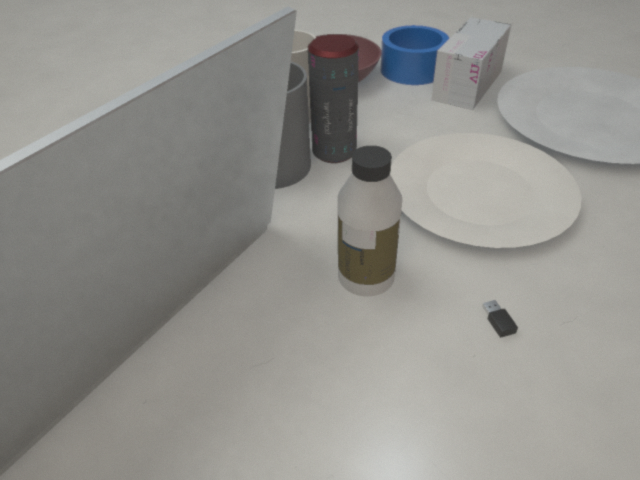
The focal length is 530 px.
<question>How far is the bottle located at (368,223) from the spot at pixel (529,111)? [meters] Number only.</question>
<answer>0.384</answer>
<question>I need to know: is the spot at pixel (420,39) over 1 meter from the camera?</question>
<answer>no</answer>
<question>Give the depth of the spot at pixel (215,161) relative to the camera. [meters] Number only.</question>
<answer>0.380</answer>
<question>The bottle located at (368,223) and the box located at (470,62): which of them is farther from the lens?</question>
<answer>box</answer>
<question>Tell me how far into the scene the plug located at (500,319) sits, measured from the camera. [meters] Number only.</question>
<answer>0.435</answer>
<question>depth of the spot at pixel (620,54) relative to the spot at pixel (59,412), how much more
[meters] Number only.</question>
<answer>0.424</answer>
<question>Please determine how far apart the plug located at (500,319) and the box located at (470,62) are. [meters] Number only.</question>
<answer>0.365</answer>
